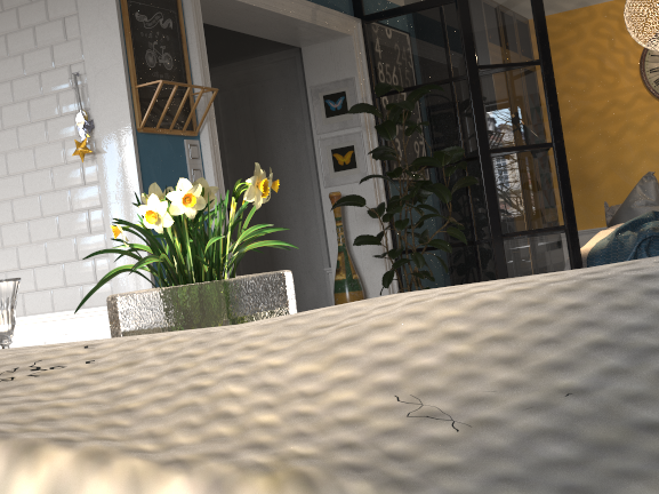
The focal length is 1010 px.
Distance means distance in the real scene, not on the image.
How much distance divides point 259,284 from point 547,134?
17.7ft

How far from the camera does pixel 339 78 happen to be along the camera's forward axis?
7.25 meters

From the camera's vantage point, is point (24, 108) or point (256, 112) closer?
point (24, 108)

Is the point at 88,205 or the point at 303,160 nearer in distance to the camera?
the point at 88,205

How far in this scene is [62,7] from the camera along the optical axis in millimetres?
4970

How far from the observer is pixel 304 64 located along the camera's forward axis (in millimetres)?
7373

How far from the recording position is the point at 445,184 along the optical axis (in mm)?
6708

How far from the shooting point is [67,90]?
499 centimetres

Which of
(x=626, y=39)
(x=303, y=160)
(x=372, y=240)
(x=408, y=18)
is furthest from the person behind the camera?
(x=626, y=39)

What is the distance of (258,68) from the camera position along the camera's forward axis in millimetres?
7964

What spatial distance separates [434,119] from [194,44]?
2.31 metres

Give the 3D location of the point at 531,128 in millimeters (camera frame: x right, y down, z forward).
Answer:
(1337, -781, 6627)

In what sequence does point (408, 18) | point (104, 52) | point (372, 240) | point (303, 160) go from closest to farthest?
point (104, 52)
point (372, 240)
point (408, 18)
point (303, 160)

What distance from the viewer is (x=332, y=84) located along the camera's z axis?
7.27m

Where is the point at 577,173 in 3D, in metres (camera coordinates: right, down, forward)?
(2.30, -0.68, 9.31)

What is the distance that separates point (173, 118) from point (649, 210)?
4479mm

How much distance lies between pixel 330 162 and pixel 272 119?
2.88 feet

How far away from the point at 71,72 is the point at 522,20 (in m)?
3.13

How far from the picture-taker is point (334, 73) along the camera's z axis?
7268 mm

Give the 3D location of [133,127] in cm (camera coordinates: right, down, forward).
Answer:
(-94, -57, 483)

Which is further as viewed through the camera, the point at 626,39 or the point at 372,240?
the point at 626,39

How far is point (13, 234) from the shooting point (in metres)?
5.19

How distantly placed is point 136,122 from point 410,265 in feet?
7.69
